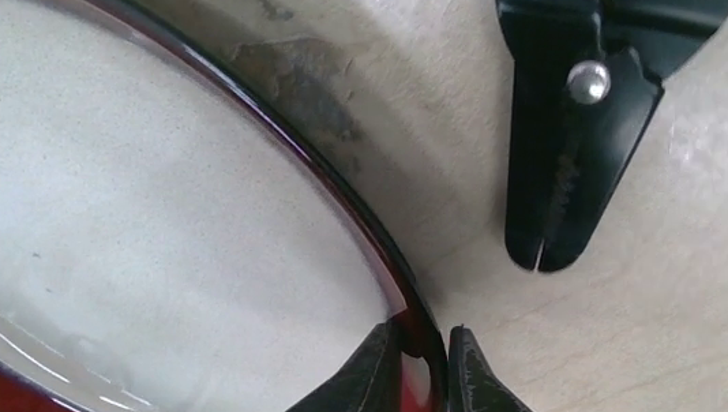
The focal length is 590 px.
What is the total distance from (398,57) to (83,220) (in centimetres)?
10.2

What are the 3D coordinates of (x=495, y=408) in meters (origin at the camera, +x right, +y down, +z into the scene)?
(0.020, 0.031, 0.087)

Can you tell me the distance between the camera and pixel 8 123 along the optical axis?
0.516ft

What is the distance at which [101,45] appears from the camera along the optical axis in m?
0.135

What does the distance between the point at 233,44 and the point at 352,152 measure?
0.034 metres

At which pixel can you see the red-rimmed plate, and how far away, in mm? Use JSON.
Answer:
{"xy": [77, 210], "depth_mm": 169}

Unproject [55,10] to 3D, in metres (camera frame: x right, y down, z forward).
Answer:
(-0.062, -0.040, 0.133)

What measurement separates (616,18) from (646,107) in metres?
0.018

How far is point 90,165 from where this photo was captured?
0.158 m

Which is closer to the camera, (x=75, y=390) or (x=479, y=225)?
(x=479, y=225)

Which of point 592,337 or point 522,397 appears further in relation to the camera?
point 522,397

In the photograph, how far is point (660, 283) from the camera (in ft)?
0.441

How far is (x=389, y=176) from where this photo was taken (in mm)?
140

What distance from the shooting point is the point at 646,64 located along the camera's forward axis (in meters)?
0.099

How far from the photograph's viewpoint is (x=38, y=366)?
0.228m

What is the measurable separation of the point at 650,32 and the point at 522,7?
0.022 meters

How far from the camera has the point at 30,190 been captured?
0.556 ft

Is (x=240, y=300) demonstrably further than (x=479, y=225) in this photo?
Yes
